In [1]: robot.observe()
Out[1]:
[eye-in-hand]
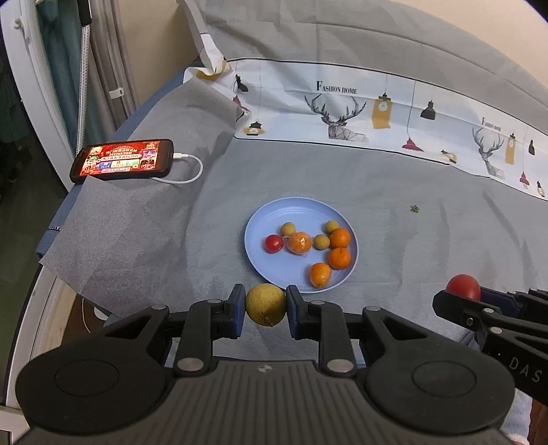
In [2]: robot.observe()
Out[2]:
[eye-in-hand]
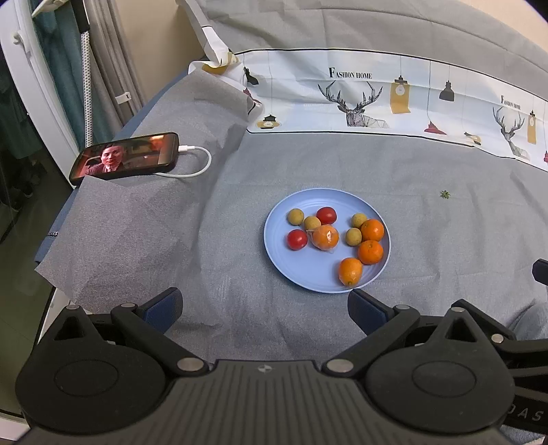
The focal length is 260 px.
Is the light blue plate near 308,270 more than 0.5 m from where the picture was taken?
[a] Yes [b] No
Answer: [b] No
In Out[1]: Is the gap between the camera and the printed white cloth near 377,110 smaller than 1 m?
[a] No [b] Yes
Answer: [b] Yes
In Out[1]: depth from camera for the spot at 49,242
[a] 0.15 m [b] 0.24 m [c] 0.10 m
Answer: [b] 0.24 m
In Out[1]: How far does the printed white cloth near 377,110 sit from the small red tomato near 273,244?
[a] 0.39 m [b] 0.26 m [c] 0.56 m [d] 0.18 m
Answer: [c] 0.56 m
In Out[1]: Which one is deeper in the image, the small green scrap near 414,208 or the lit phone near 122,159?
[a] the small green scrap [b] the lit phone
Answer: [a] the small green scrap
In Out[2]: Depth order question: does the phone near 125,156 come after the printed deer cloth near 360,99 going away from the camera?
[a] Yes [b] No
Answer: [b] No
